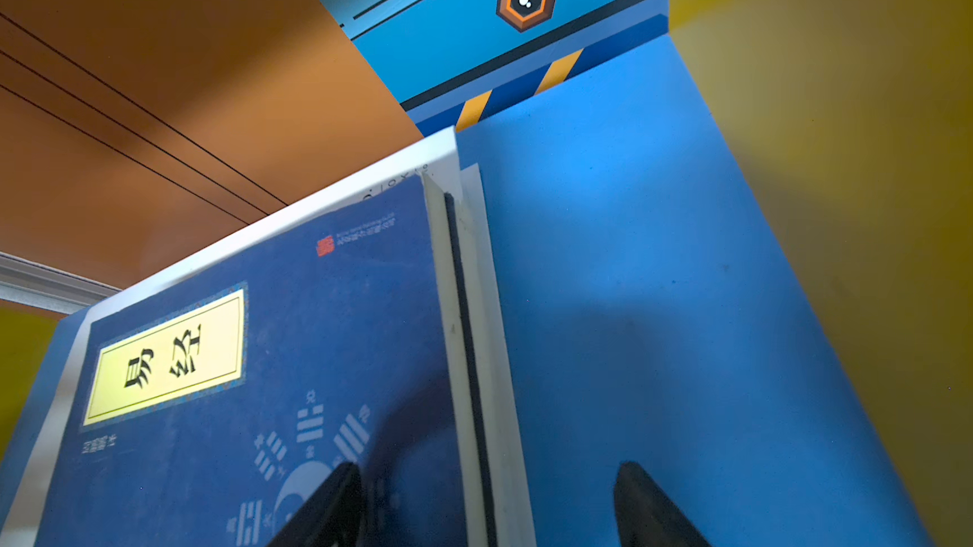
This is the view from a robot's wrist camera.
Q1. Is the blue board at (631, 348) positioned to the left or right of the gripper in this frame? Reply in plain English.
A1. That's right.

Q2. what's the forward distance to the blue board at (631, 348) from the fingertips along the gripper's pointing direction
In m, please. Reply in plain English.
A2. Looks like 0.038 m.

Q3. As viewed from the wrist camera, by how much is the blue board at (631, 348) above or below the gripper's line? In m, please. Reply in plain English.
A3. About 0.009 m up.

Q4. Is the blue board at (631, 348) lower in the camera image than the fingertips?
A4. No.

